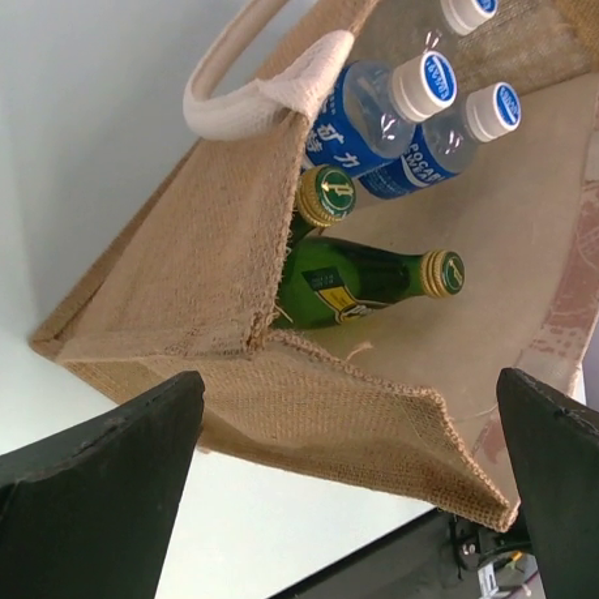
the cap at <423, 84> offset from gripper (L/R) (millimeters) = 38 to the right
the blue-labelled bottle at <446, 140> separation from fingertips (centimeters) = 22.8
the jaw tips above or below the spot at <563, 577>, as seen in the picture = above
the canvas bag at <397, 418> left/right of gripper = right
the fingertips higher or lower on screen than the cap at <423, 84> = lower
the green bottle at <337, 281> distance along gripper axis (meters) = 0.144
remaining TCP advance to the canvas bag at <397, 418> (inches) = 0.6
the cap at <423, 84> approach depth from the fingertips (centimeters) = 17.5
